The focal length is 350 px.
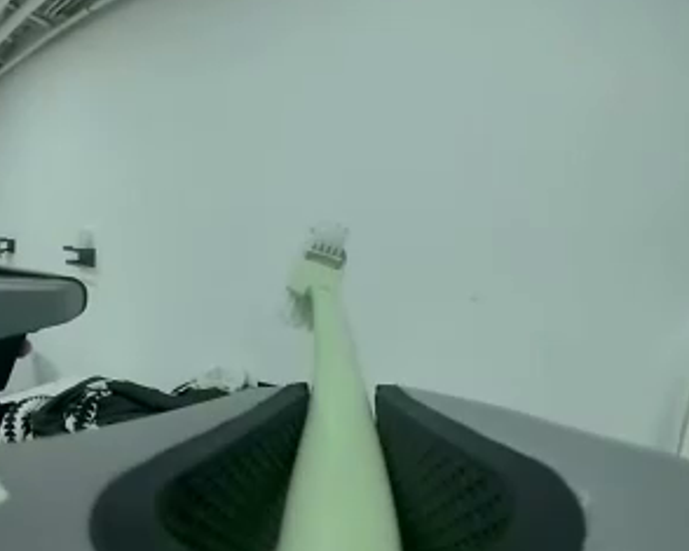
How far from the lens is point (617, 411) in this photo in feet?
2.605

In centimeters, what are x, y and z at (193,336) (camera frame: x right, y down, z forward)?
(-56.3, 23.8, 127.9)

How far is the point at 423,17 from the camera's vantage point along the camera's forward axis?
34.22 inches

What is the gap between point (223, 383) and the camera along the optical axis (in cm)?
110.7

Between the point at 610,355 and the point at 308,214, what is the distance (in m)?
0.930

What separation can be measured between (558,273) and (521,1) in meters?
0.773

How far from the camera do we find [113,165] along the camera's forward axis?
140.9 cm

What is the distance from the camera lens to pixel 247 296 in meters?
1.171

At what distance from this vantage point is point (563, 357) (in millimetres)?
838

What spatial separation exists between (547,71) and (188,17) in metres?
1.410

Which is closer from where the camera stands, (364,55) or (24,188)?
(364,55)

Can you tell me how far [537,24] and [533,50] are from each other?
0.283 ft

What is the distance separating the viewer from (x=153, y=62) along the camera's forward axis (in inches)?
50.49

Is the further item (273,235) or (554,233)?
(273,235)

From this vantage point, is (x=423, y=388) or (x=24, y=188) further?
(x=24, y=188)

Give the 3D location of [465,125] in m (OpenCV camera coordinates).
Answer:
(0.329, -0.399, 0.869)

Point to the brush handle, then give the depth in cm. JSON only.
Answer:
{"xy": [333, 470], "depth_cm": 9.2}

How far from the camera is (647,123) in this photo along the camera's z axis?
693 millimetres
